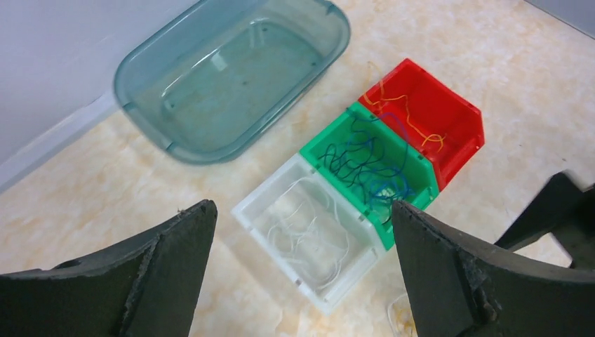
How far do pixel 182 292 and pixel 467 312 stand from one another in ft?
0.299

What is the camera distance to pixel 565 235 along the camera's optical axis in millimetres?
248

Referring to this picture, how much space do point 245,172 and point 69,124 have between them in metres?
0.322

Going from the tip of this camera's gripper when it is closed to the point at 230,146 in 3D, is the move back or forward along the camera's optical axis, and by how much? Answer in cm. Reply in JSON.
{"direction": "forward", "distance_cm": 26.7}

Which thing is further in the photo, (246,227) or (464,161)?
(464,161)

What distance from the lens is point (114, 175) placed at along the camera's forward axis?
0.489 m

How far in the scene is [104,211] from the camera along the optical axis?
0.468m

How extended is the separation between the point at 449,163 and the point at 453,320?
0.407 meters

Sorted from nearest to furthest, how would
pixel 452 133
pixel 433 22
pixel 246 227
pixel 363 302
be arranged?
pixel 246 227, pixel 363 302, pixel 452 133, pixel 433 22

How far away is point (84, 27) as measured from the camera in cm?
43.8

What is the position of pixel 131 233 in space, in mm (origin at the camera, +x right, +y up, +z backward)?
(-259, -98, -456)

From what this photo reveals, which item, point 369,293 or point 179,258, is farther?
point 369,293

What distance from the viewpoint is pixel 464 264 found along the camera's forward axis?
8.1 centimetres

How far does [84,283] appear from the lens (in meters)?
0.060

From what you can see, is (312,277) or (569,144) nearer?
(312,277)

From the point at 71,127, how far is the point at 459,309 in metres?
0.631

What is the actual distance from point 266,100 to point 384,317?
0.393 meters

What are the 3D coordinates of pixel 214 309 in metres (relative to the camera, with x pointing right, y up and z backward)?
(-0.122, -0.196, -0.419)

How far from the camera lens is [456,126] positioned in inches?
19.07

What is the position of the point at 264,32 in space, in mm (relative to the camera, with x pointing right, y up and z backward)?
(-76, 269, -599)

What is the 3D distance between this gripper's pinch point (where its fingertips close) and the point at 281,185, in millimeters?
271

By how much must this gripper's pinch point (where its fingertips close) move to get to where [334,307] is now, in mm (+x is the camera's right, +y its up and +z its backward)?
(41, -162, -243)

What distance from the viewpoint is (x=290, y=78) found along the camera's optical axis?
55.9 cm

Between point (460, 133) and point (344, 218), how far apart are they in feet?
0.794

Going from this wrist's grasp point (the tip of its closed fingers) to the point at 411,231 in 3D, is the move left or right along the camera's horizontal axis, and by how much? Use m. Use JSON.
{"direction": "right", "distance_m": 0.043}

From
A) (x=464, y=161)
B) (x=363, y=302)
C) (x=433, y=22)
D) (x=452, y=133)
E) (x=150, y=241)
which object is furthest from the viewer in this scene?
(x=433, y=22)

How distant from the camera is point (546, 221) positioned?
229 mm
